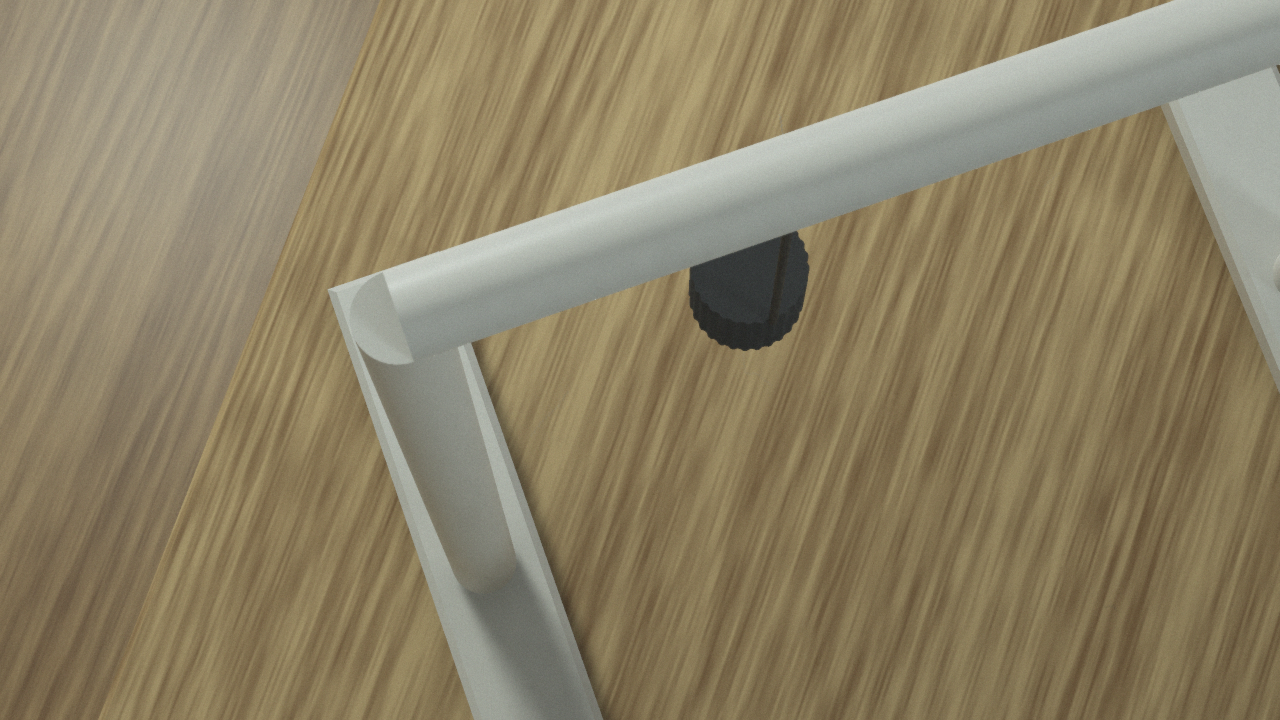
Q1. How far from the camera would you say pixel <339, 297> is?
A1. 749 mm

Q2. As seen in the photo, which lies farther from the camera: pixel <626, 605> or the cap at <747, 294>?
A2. pixel <626, 605>

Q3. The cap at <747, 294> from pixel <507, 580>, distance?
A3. 165 mm

